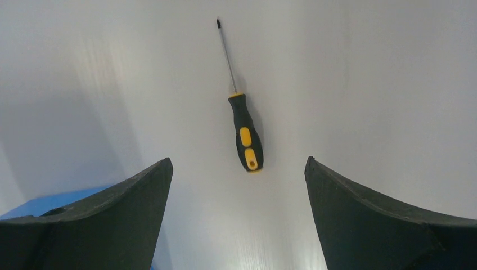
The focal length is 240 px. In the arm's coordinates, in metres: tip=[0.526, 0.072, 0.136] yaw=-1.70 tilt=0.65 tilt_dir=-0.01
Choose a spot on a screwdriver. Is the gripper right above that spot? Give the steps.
Screwdriver: pixel (249, 144)
Where the gripper would land: (247, 126)
Gap right in the picture ≈ 0.001 m
Gap up in the picture ≈ -0.019 m
Picture right, in the arm's axes = (cos(yaw), sin(yaw)) = (cos(-1.70), sin(-1.70)) = (-0.129, -0.992)
Picture up, in the arm's axes = (-sin(yaw), cos(yaw)) = (0.992, -0.129)
Move = gap right · picture right + gap up · picture up = 0.001 · (-0.129, -0.992) + (-0.019) · (0.992, -0.129) = (-0.019, 0.001) m
New position = tip + move = (0.526, 0.072) + (-0.019, 0.001) = (0.507, 0.073) m
Distance to move = √((-0.019)² + 0.001²) = 0.019 m
Lined up (within 0.02 m)? 0.019 < 0.02, so yes
